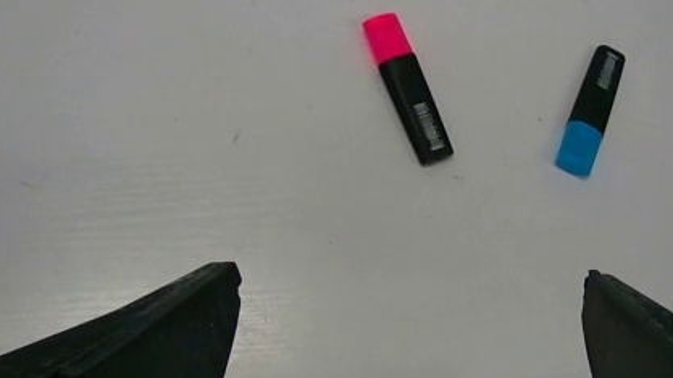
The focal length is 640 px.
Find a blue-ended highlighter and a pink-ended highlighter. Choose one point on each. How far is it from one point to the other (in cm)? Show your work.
Blue-ended highlighter: pixel (588, 120), depth ~ 43.8 cm
Pink-ended highlighter: pixel (405, 83), depth ~ 41.0 cm
Offset in the image plane ~ 12.6 cm
Depth offset = 43.8 - 41.0 = 2.8 cm
Straight-line distance = sqrt(offset in the image plane**2 + depth offset**2) = sqrt(12.6**2 + 2.8**2) = 12.9 cm
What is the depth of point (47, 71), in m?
0.371
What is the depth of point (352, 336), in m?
0.374
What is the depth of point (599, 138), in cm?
43.8
